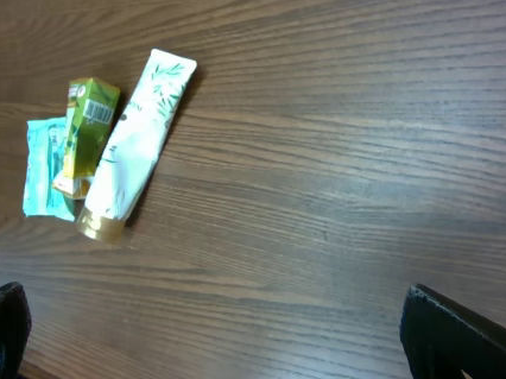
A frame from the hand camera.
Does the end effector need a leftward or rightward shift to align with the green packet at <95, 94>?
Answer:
Hmm, left.
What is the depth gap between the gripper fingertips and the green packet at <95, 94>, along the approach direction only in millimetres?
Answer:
Looks like 341 mm.
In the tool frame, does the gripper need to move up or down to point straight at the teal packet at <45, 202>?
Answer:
For pointing at the teal packet at <45, 202>, the required vertical shift in gripper coordinates is down.
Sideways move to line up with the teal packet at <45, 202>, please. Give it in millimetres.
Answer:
About 205 mm left.
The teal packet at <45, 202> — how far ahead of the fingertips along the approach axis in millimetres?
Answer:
About 332 mm along the axis.
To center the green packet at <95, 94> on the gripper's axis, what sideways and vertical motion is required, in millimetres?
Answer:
Move the gripper 130 mm left and 35 mm down.
